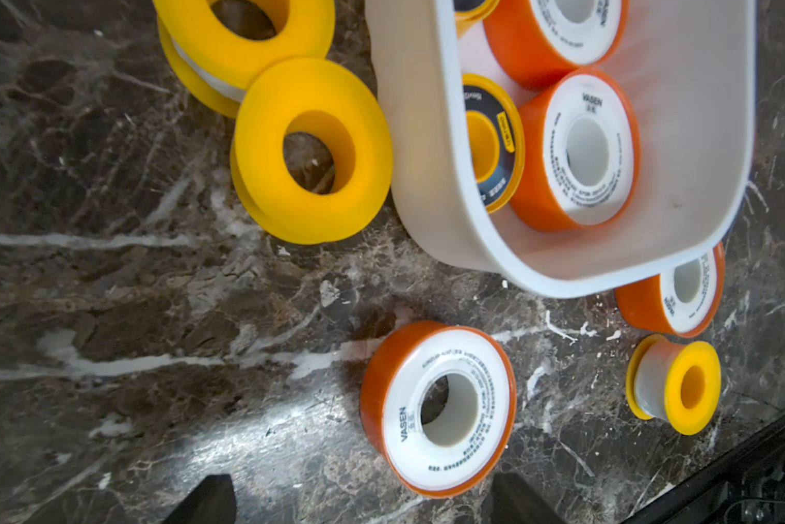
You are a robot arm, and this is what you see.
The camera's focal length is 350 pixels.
The white storage box located at 682,66 is the target; the vertical direction the orange-rimmed spool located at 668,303 needs to travel in the image is up.
In the image, the sideways direction away from the white storage box located at 682,66 for the gripper is left.
From the camera's view, the hand is located, with respect to the orange-rimmed spool, on the left.
